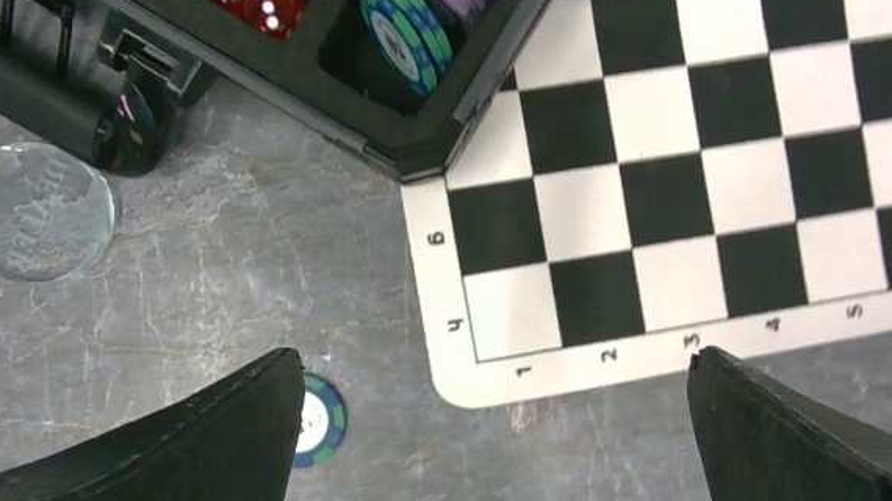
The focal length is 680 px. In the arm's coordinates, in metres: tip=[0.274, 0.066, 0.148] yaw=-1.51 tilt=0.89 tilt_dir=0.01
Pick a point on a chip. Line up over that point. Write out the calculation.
Chip: at (323, 426)
Spot straight below the gripper: (481, 324)
Gap right in the image ≈ -0.068 m
Gap up in the image ≈ -0.043 m
Image right, in the arm's axes = (cos(yaw), sin(yaw)) = (cos(-1.51), sin(-1.51)) = (0.061, -0.998)
Image up, in the arm's axes = (-sin(yaw), cos(yaw)) = (0.998, 0.061)
Move = gap right × image right + gap up × image up = -0.068 × (0.061, -0.998) + (-0.043) × (0.998, 0.061) = (-0.047, 0.065) m
New position = tip + move = (0.274, 0.066) + (-0.047, 0.065) = (0.227, 0.131) m
Distance to move = √((-0.047)² + 0.065²) = 0.080 m
Lined up before moving (within 0.02 m)? 0.080 ≥ 0.02, so no
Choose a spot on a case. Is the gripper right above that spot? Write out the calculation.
Case: at (323, 74)
Spot straight below the gripper: (481, 324)
Gap right in the image ≈ -0.056 m
Gap up in the image ≈ 0.090 m
Image right, in the arm's axes = (cos(yaw), sin(yaw)) = (cos(-1.51), sin(-1.51)) = (0.061, -0.998)
Image up, in the arm's axes = (-sin(yaw), cos(yaw)) = (0.998, 0.061)
Move = gap right × image right + gap up × image up = -0.056 × (0.061, -0.998) + 0.090 × (0.998, 0.061) = (0.086, 0.061) m
New position = tip + move = (0.274, 0.066) + (0.086, 0.061) = (0.360, 0.127) m
Distance to move = √(0.086² + 0.061²) = 0.105 m
Lined up (within 0.02 m)? 0.105 ≥ 0.02, so no
